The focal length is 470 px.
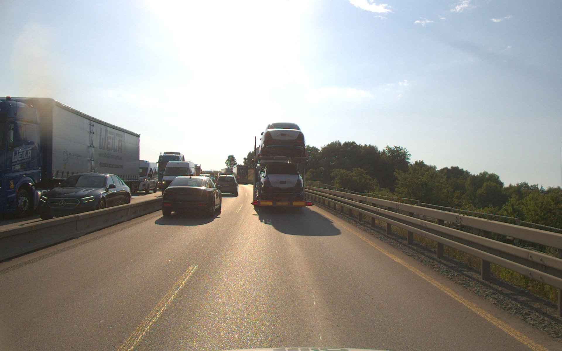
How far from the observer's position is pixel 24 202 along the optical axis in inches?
611

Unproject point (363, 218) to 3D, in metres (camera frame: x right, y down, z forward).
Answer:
(2.91, 1.66, 17.73)

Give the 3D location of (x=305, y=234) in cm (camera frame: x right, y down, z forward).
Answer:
(52, 158, 1262)

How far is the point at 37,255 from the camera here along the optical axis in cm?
875

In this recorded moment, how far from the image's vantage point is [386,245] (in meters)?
10.7

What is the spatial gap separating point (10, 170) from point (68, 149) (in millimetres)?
4371

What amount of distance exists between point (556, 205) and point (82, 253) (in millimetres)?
35320

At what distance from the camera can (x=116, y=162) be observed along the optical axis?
25573mm

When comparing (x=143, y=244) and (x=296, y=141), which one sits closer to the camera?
(x=143, y=244)

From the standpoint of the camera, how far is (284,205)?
19.5m

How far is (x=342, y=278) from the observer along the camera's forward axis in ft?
23.2

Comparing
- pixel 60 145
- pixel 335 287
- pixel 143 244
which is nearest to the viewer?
pixel 335 287

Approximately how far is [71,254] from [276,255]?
3930mm

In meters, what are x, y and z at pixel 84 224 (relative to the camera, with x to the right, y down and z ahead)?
(-5.02, 1.23, 11.81)

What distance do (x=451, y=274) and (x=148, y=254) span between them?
5.54m

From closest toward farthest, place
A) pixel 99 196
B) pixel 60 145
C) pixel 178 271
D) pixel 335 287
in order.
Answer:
pixel 335 287, pixel 178 271, pixel 99 196, pixel 60 145

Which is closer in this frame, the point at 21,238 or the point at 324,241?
the point at 21,238

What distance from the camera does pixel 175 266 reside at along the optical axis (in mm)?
8016

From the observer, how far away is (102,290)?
6230 mm

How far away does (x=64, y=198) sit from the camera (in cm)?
1512

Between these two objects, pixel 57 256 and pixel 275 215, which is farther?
pixel 275 215

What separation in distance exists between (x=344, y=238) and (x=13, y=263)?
7275 millimetres

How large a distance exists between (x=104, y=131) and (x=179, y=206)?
32.9 feet
